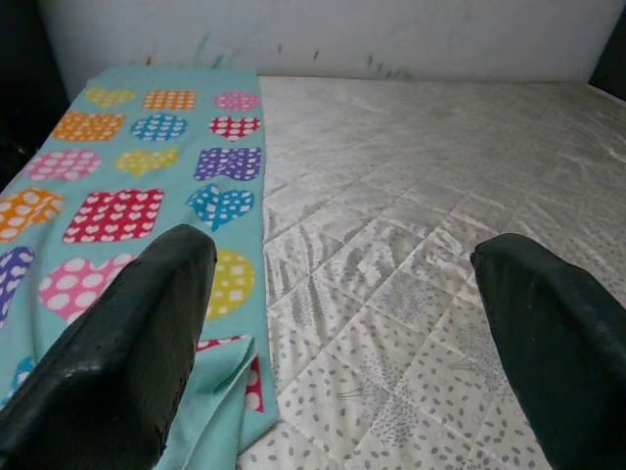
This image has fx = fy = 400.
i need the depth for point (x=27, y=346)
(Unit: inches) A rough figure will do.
18

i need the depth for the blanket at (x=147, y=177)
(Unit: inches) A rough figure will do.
30

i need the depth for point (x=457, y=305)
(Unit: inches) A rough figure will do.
23

